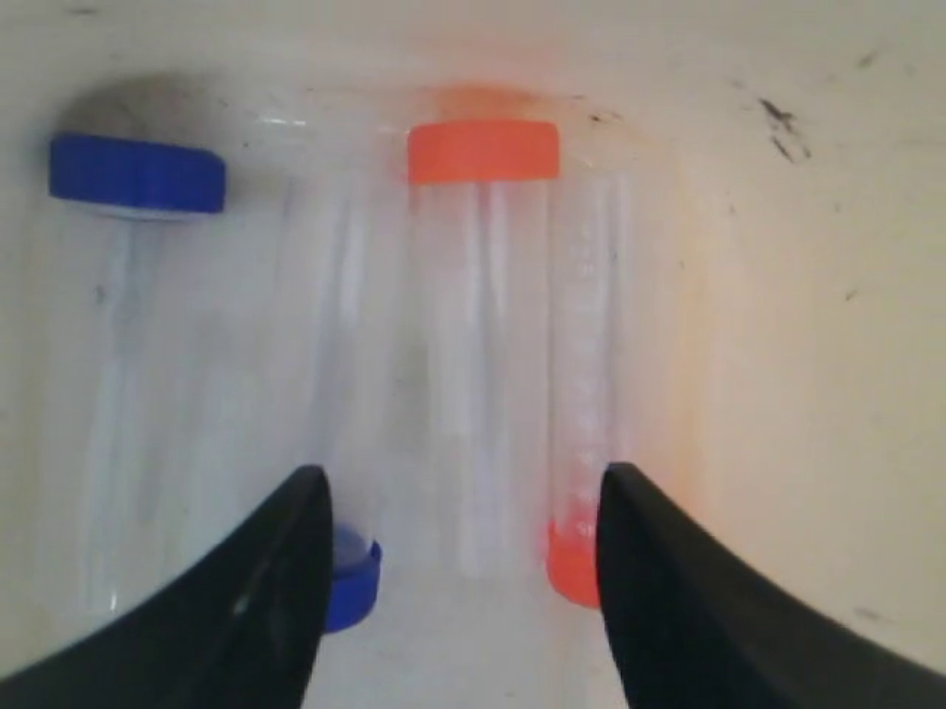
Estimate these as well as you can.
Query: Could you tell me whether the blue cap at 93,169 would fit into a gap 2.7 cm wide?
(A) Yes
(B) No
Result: (A)
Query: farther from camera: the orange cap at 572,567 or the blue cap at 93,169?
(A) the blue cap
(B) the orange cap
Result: (B)
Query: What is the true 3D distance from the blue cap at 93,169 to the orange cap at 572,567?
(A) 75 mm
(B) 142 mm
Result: (B)
